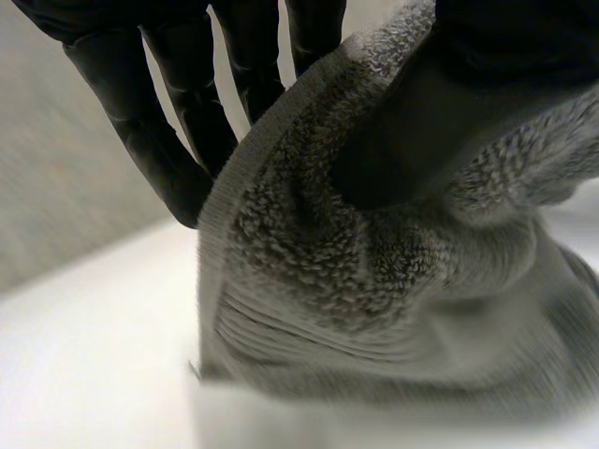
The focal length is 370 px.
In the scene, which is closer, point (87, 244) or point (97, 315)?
point (97, 315)

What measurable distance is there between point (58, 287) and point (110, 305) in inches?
6.15

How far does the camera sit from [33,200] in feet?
1.959

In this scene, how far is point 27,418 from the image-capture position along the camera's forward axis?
0.336m

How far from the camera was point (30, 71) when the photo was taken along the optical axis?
0.551 metres

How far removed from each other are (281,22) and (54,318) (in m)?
0.617

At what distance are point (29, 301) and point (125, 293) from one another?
0.188 metres

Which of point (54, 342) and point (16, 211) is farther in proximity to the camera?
point (16, 211)

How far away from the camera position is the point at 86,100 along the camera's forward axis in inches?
23.22

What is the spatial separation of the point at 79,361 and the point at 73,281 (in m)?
0.235

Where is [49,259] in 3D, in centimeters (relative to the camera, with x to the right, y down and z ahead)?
(-43.3, 5.5, 62.8)

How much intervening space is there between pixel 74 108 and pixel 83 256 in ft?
0.830

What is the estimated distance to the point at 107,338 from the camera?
1.379 ft

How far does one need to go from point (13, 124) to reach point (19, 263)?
227 millimetres

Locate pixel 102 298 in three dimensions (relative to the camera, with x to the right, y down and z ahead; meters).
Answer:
(-0.275, 0.099, 0.508)

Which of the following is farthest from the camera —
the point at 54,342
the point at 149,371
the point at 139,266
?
the point at 139,266

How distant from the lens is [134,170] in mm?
647

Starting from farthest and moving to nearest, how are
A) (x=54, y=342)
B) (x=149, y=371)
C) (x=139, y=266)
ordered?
(x=139, y=266) > (x=54, y=342) > (x=149, y=371)

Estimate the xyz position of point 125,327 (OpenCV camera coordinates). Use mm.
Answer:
(-206, 118, 430)

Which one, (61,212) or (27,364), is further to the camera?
(61,212)

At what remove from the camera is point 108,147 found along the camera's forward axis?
621mm

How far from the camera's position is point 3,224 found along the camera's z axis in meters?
0.589

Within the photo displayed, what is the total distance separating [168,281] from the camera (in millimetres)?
504
